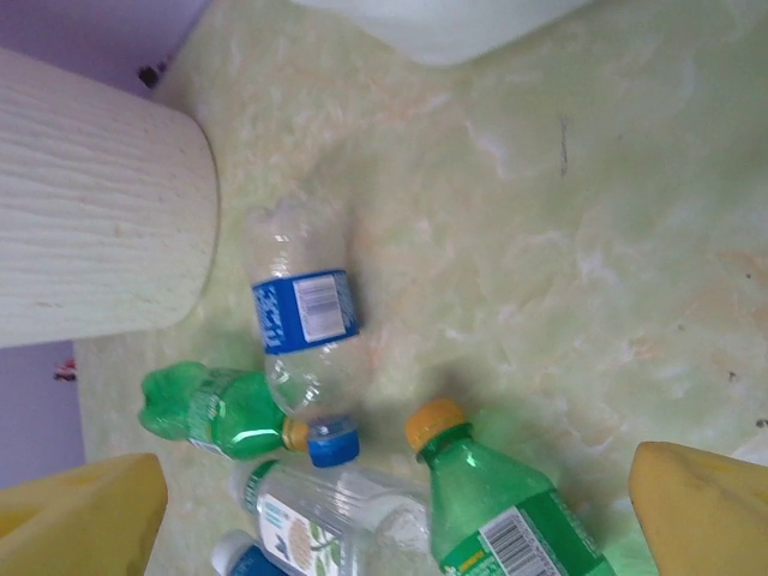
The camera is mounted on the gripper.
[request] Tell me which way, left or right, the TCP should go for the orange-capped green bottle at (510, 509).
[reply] right
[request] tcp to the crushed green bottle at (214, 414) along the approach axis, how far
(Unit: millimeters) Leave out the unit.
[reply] 177
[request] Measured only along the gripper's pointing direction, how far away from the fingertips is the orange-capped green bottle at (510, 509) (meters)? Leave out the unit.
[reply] 0.060
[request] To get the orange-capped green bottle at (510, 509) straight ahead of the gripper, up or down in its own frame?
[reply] down
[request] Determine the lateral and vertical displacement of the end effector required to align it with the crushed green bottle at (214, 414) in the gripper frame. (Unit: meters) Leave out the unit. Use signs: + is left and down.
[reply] +0.117, +0.134
